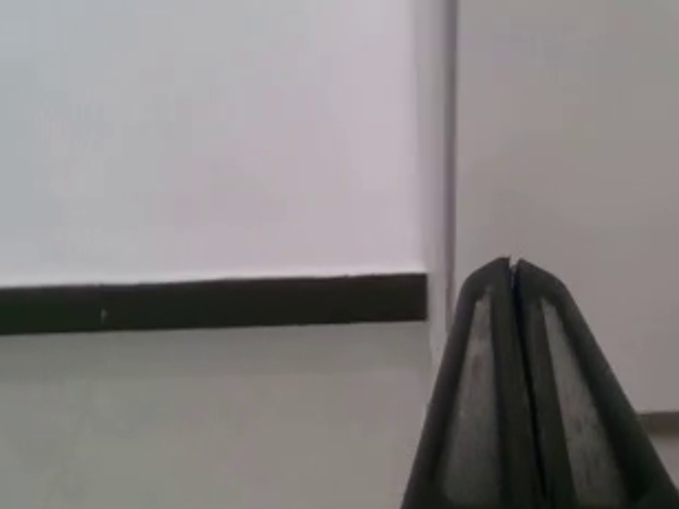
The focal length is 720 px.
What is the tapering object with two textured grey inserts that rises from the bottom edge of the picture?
It is the gripper, with its two fingers closed together.

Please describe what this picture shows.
The picture shows a closed black and grey gripper in front of a pale wall with a dark strip along its base, a grey surface below it, and a plain pale panel on the right.

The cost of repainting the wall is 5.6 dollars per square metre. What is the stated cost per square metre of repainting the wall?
The stated cost is 5.6 dollars per square metre.

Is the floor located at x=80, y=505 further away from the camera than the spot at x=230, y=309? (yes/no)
no

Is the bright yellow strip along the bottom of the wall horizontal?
Roughly, but the strip is dark, not yellow.

